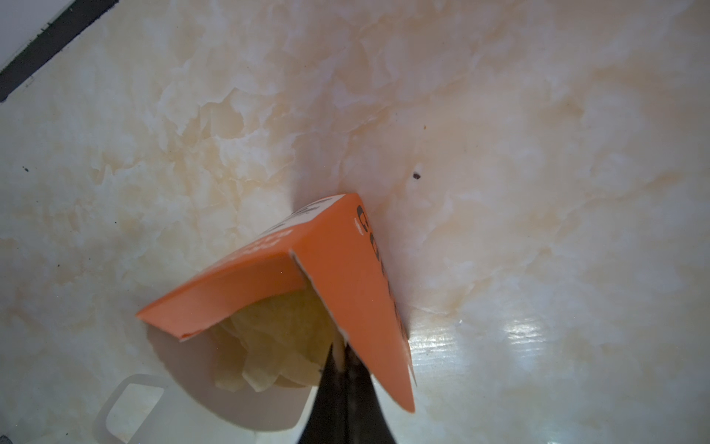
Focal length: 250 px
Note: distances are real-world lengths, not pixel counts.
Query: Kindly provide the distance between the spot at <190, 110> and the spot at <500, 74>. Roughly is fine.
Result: 8 inches.
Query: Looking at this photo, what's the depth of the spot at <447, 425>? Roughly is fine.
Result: 7 inches.
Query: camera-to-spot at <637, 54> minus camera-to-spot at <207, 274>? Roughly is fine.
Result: 2 inches.
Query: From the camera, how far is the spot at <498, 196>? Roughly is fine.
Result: 6 inches.
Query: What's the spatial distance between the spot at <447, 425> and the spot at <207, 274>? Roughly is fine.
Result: 8 inches.
